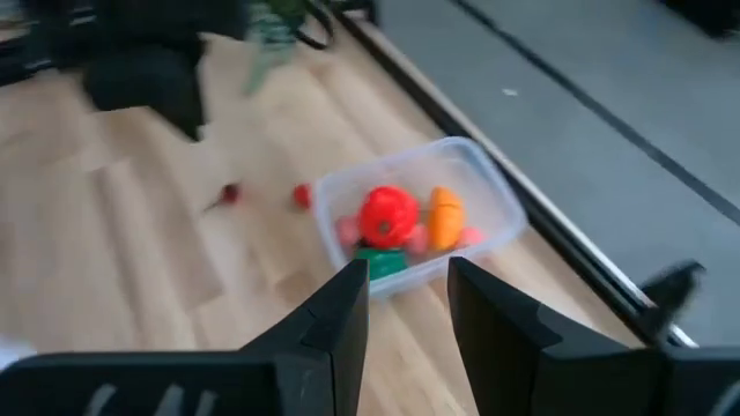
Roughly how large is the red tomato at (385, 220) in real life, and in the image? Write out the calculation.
True span: about 6.0 cm
Endpoints: (375, 246), (400, 189)
Apparent span = sqrt((400 - 375)^2 + (246 - 189)^2) = 62 px
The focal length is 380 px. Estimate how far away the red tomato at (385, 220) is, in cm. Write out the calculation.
Depth = focal length * true span / apparent span = 380 * 6.0 / 62 = 36.8 cm
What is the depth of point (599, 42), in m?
2.179
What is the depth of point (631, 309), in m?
0.370
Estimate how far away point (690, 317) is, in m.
1.329
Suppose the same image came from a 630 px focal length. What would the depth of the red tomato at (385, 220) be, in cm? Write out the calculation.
Depth = focal length * true span / apparent span = 630 * 6.0 / 62 = 61.0 cm
